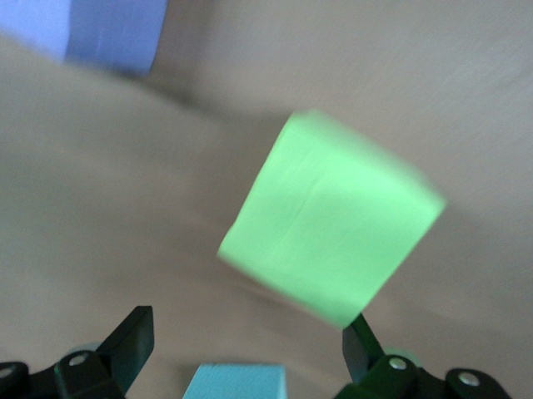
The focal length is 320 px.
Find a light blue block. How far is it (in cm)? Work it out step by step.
Pixel: (237, 383)
Endpoints: (191, 381), (286, 381)
Apparent span = 286 − 191 = 95 px
Real span ≈ 6.1 cm
Distance from the camera = focal length × real span ÷ apparent span = 320 × 6.1 ÷ 95 = 20.5 cm
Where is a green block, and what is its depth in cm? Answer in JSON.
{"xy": [333, 225], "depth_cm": 11.3}
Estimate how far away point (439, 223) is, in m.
0.164
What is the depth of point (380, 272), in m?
0.114
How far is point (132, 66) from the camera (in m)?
0.153
